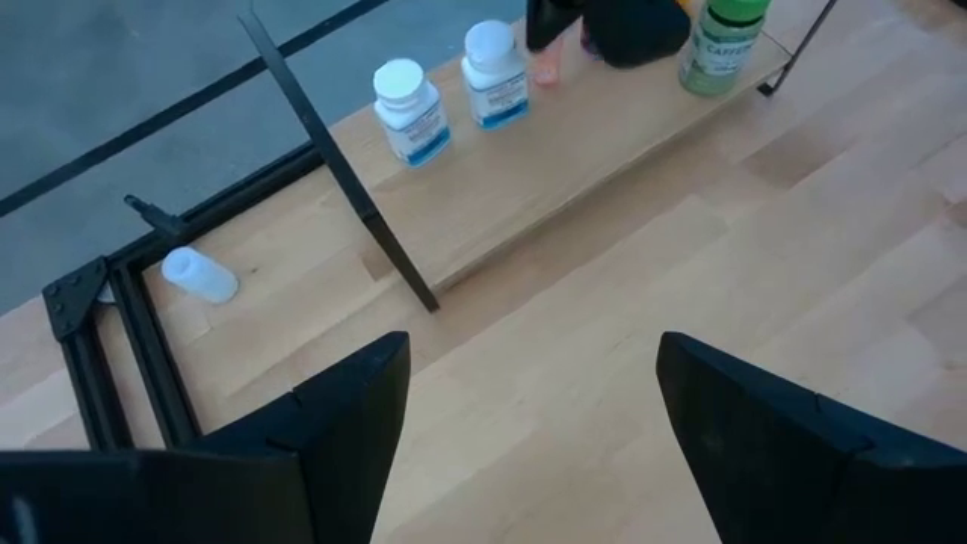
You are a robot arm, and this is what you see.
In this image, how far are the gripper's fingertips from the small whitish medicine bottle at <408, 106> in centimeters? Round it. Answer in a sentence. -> Measured at the fingertips, my distance to the small whitish medicine bottle at <408, 106> is 31 centimetres.
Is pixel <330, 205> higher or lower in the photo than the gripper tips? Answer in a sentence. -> In the photo, pixel <330, 205> appears higher than the gripper tips.
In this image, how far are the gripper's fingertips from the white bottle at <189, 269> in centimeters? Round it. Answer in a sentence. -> Measured at the fingertips, my distance to the white bottle at <189, 269> is 40 centimetres.
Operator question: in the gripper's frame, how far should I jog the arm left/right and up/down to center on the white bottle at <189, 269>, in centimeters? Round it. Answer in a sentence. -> The alignment correction needed for the white bottle at <189, 269> in the gripper frame is 26 centimetres to the left and 8 centimetres down.
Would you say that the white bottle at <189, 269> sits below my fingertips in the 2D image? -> No.
